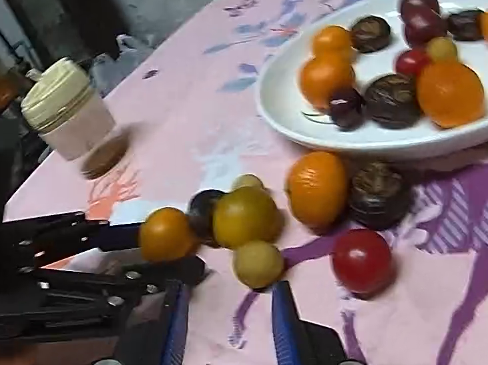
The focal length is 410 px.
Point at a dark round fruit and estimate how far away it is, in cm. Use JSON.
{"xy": [344, 104], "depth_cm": 26.4}
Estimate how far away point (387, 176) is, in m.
0.208
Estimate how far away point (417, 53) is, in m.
0.259
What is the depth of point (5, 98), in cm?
256.9
